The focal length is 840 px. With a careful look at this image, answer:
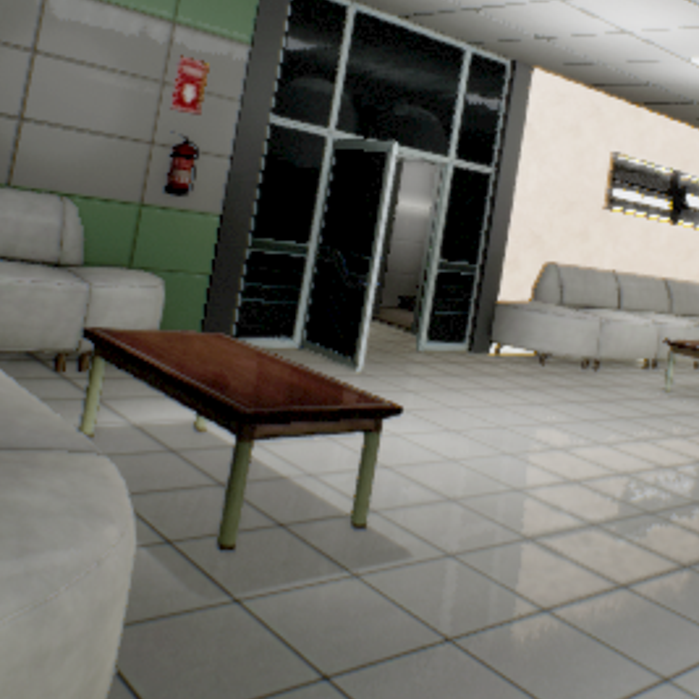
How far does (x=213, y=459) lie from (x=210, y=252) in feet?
10.2

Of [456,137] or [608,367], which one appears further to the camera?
[608,367]

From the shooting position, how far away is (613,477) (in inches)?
204

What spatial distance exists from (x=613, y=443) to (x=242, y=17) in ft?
14.8

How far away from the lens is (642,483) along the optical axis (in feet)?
16.9

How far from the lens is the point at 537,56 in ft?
27.6

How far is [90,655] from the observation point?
1.82 m

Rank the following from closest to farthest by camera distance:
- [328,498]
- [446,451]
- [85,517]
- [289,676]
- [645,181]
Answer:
[85,517] → [289,676] → [328,498] → [446,451] → [645,181]

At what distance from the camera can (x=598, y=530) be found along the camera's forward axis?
423 centimetres

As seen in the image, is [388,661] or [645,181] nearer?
[388,661]

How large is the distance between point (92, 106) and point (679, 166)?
27.3ft

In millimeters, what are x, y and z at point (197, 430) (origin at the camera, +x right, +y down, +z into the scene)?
(-815, 388, 4924)

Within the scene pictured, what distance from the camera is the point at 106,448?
440 centimetres

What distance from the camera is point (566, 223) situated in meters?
9.97

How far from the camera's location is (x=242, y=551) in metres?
3.45

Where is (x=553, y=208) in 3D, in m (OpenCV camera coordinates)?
(2.47, -1.72, 9.76)

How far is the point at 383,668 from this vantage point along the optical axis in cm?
276

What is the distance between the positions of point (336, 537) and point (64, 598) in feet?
6.80

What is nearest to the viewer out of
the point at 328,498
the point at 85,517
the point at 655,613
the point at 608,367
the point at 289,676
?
the point at 85,517

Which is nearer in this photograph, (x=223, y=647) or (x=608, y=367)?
(x=223, y=647)

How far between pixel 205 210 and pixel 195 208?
0.10 m

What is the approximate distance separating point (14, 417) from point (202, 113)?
486 centimetres

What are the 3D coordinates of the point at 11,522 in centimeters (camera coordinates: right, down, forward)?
(-64, 30, 178)
